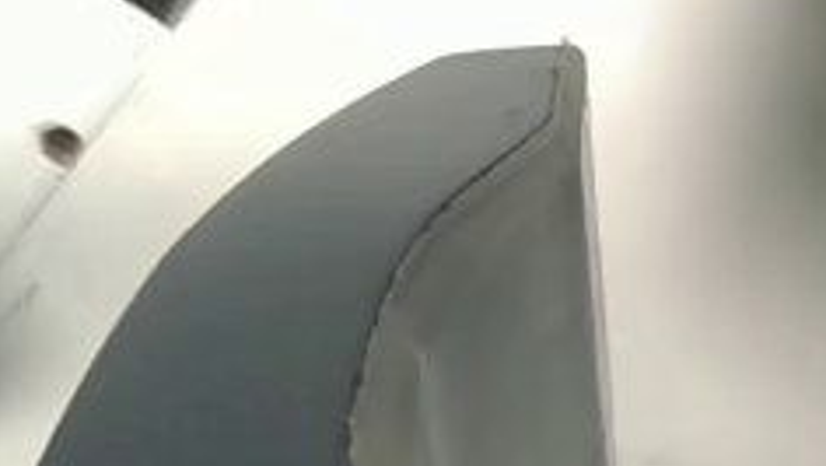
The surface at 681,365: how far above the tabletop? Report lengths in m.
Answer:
approx. 0.000 m
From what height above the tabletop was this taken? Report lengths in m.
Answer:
approx. 0.204 m
